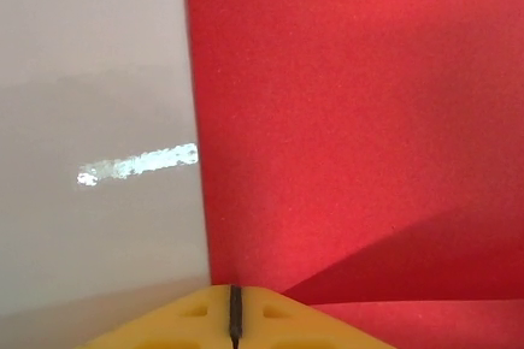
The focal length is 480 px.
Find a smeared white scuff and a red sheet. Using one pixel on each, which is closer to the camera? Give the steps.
Smeared white scuff: at (141, 164), depth ≈ 8.8 cm
Red sheet: at (388, 164), depth ≈ 11.2 cm
Comparison: 8.8 < 11.2
Closer to the camera: smeared white scuff
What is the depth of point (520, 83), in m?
0.135
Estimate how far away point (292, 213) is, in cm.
10.0
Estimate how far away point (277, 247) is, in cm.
9.8
